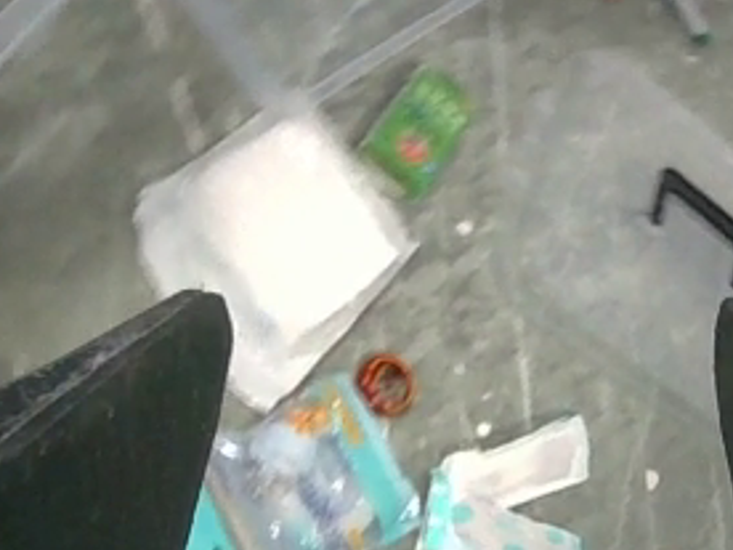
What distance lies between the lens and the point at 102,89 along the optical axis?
416mm

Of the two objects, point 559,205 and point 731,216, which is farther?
point 731,216

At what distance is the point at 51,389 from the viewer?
0.11 m

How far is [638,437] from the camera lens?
52.1 cm

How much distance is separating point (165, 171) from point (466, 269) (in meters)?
0.15

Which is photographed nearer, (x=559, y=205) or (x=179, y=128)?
(x=179, y=128)

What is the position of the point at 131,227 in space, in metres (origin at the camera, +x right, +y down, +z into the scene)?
(-0.088, -0.019, 0.409)

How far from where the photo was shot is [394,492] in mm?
425

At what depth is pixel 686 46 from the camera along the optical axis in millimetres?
626

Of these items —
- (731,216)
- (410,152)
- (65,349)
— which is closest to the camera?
(65,349)

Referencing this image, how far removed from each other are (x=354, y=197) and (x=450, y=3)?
139 mm

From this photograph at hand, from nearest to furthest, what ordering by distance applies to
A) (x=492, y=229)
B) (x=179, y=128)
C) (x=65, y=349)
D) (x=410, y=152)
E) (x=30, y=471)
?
1. (x=30, y=471)
2. (x=65, y=349)
3. (x=179, y=128)
4. (x=410, y=152)
5. (x=492, y=229)

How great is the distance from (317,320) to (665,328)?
21.9cm

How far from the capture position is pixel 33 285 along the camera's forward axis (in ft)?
1.26

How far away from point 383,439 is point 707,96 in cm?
33.3

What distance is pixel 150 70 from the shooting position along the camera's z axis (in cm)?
42.8

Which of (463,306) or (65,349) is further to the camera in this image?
(463,306)

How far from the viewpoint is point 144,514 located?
12.3 cm

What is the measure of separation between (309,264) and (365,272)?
26 mm

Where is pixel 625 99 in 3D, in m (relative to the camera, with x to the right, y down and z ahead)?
(0.149, -0.101, 0.581)

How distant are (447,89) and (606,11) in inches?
6.49

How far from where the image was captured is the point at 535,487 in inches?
18.66

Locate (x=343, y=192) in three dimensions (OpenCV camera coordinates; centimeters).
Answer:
(-0.9, -3.5, 44.7)
